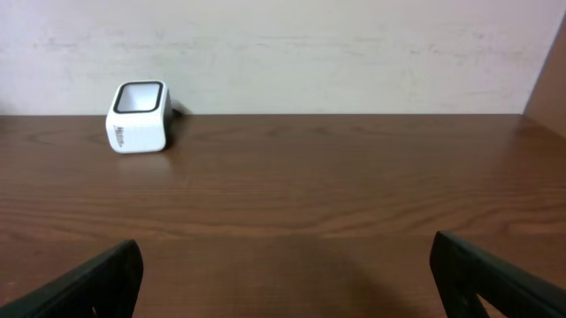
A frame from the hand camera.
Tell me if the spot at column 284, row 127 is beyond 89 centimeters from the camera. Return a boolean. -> False
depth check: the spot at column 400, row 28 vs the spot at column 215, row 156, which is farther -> The spot at column 400, row 28.
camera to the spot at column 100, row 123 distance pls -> 57.1 centimeters.
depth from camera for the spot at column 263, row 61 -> 55.8 centimeters.
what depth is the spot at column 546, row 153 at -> 48.0 centimeters.
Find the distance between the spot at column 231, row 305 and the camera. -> 25.1 centimeters.
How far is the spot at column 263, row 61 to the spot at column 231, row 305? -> 44.2 centimeters.
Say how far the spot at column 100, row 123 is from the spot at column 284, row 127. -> 36.9 centimeters.
